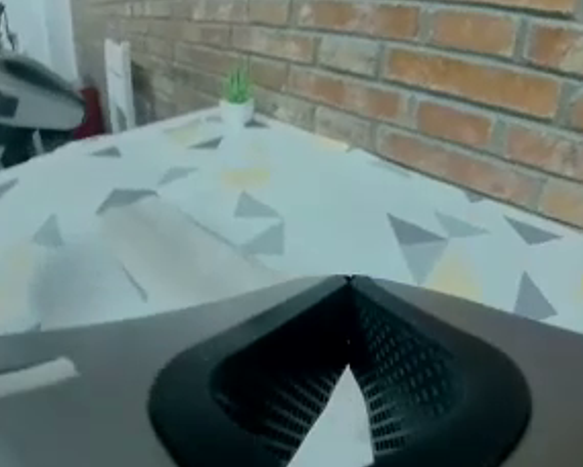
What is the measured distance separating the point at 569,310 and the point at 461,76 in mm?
283

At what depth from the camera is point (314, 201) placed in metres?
0.390

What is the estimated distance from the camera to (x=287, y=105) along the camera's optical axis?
0.535 m

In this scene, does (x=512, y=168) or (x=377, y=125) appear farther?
(x=377, y=125)

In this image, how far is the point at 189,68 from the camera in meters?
0.735

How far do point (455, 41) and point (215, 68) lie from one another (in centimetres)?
55.2

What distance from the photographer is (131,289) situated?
29.1 cm

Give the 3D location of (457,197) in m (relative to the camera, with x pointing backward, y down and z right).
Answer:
(-0.373, -0.038, 0.218)

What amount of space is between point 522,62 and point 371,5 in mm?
217

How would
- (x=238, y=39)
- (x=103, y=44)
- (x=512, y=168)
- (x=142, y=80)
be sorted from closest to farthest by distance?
(x=512, y=168) → (x=238, y=39) → (x=142, y=80) → (x=103, y=44)

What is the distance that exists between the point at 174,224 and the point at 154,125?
13.19 inches

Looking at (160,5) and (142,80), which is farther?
(142,80)

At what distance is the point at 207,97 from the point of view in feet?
2.378

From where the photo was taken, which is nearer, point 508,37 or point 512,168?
point 508,37

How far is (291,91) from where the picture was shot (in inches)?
20.09

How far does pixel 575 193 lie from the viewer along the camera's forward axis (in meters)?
0.272

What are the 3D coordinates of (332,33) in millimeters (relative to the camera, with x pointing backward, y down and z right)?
(-391, -295, 53)

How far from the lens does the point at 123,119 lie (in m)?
1.069

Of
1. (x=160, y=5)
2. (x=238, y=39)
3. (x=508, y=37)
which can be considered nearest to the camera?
(x=508, y=37)

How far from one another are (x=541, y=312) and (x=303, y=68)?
18.63 inches

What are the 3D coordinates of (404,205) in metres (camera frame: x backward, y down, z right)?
(-0.370, -0.030, 0.139)

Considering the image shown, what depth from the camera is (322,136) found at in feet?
1.678

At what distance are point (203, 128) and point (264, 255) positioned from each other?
0.365 m
